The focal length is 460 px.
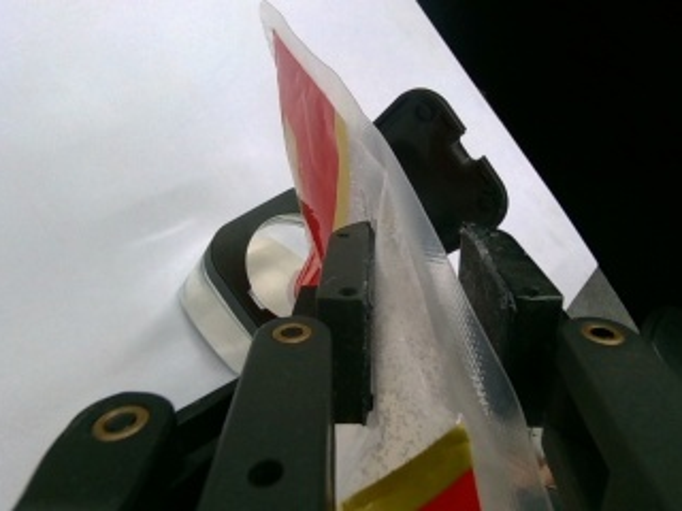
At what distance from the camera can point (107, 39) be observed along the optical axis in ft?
1.015

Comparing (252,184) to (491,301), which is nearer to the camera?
(491,301)

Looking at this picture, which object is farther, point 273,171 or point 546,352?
point 273,171

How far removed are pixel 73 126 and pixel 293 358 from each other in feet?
0.904

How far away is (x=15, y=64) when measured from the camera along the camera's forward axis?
0.278m

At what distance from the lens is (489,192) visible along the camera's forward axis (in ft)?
0.643

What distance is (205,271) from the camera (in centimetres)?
22.0

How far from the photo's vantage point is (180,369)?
0.265 metres

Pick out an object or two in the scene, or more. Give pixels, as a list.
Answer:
- pouch [388, 265]

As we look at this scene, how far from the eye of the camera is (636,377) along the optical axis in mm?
62

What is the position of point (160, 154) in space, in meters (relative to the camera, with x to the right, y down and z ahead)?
(-0.113, -0.064, 0.301)

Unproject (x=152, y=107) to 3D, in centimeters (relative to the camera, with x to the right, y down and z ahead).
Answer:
(-12.2, -9.7, 30.9)

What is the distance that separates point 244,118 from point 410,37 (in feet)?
0.717

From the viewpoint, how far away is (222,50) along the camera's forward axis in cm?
34.8

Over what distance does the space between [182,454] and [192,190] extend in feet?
0.848

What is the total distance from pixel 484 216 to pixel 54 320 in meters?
0.220

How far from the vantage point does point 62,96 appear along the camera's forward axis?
285mm

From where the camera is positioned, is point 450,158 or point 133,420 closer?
point 133,420
